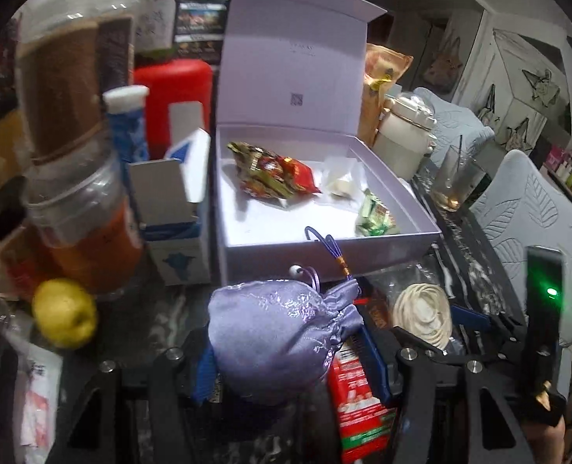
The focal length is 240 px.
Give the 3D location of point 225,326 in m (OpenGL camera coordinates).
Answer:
(-0.022, -0.034, -0.081)

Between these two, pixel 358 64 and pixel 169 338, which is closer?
pixel 169 338

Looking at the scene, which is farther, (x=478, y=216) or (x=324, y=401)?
(x=478, y=216)

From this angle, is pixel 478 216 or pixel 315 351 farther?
pixel 478 216

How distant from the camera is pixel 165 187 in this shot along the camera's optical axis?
4.66 inches

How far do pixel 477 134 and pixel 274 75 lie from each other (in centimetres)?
53.5

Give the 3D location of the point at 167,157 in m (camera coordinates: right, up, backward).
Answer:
(-0.106, 0.068, -0.190)

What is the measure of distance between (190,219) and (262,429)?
148mm

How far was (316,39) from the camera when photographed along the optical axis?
27.1cm

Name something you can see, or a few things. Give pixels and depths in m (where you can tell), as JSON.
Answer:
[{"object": "open lilac box", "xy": [277, 257], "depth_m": 0.172}, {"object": "blue-white carton", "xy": [177, 199], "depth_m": 0.127}, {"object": "yellow fruit", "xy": [64, 312]}, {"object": "lilac drawstring pouch", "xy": [278, 331], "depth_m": 0.079}, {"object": "red canister", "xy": [172, 99], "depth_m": 0.176}, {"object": "cord", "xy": [422, 312]}]

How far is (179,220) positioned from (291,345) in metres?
0.103

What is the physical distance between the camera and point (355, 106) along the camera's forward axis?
33.6cm

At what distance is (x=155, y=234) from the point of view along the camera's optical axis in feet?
0.463

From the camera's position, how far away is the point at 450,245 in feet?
1.003

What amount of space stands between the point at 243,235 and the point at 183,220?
0.101 metres

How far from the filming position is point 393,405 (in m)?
0.057

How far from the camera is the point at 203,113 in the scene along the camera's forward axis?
8.42 inches

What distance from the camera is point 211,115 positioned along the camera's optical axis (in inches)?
11.53
